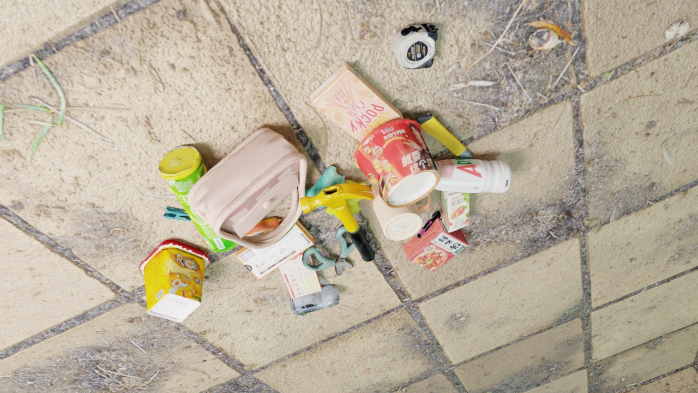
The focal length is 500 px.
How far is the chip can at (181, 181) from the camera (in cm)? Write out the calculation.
Edges: (171, 150), (234, 247)
Real size across the view ≈ 20.6 cm
Apparent size = √((234 − 171)² + (247 − 150)²) = 116 px
Distance = focal length × real size ÷ apparent size = 500 × 20.6 ÷ 116 = 88.8 cm
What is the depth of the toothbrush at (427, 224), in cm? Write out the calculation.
Edges: (440, 212), (416, 236)
Real size across the view ≈ 7.0 cm
Apparent size = √((440 − 416)² + (236 − 212)²) = 34 px
Distance = focal length × real size ÷ apparent size = 500 × 7.0 ÷ 34 = 102.9 cm
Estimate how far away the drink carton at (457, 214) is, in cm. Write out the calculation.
Edges: (452, 192), (452, 232)
Real size across the view ≈ 8.6 cm
Apparent size = 232 − 192 = 40 px
Distance = focal length × real size ÷ apparent size = 500 × 8.6 ÷ 40 = 107.5 cm
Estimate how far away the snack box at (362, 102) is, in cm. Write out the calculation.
Edges: (342, 64), (401, 118)
Real size across the view ≈ 13.6 cm
Apparent size = √((401 − 342)² + (118 − 64)²) = 80 px
Distance = focal length × real size ÷ apparent size = 500 × 13.6 ÷ 80 = 85.0 cm
